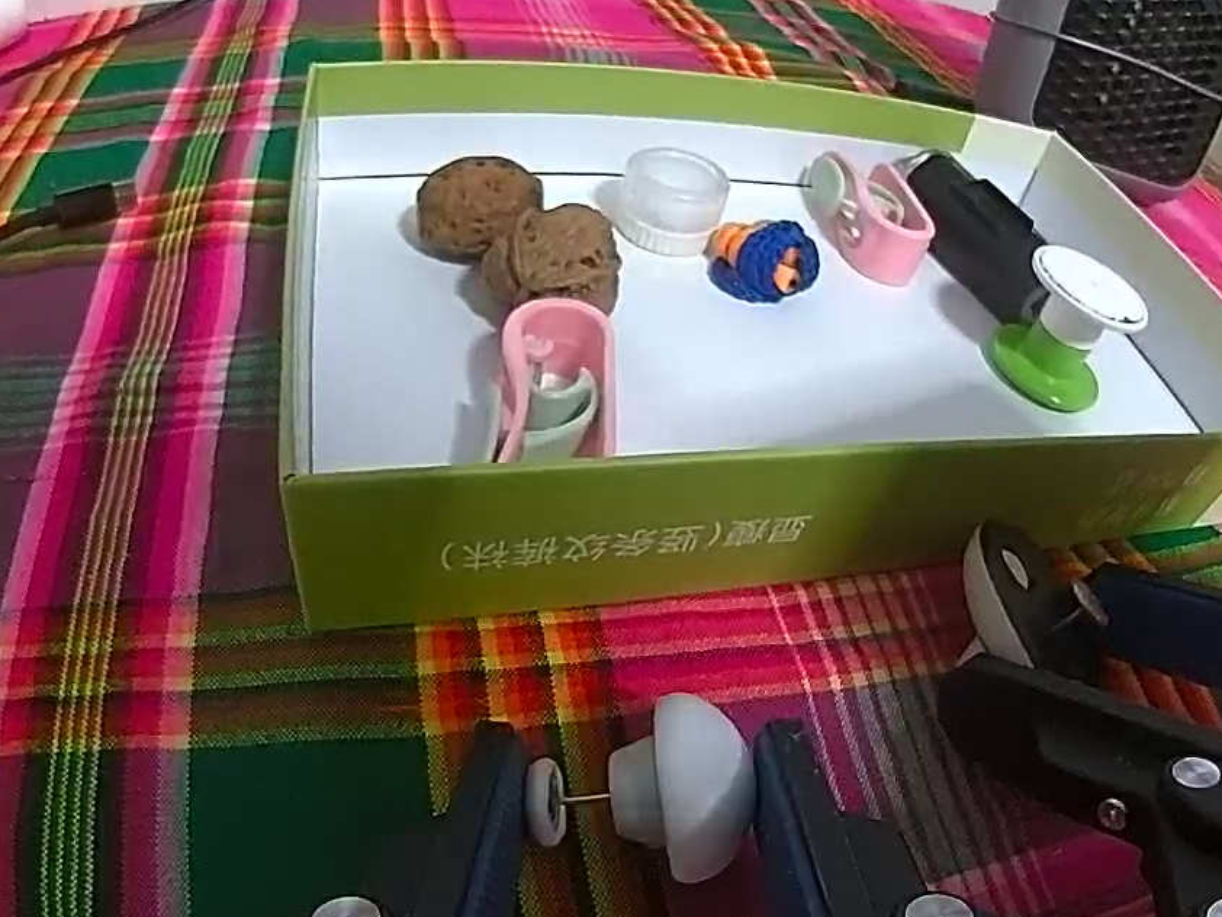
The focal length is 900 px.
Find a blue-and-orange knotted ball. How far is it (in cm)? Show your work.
Position in the image: (762, 258)
Opposite edges: (707, 262), (820, 262)
Size in pixels = 820 - 707 = 113 px
Real size ≈ 2.8 cm
Distance = focal length * real size / size in pixels = 900 * 2.8 / 113 = 22.3 cm
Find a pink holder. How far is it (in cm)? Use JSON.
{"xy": [556, 383], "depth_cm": 16.5}
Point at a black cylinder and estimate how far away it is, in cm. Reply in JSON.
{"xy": [980, 231], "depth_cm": 23.5}
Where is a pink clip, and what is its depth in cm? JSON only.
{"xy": [871, 218], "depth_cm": 22.5}
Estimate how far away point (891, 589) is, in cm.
16.3
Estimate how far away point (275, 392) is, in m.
0.17
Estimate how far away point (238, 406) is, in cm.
16.4
